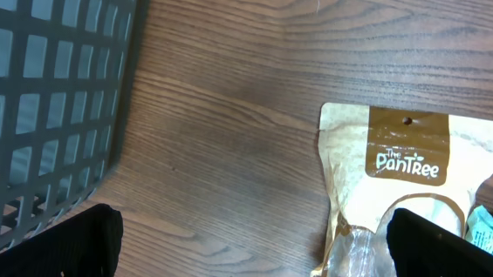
What's the spacing between the jaw tips and the packet at (410, 159) in centimetres? A rough figure will do. Number only.
=> 21
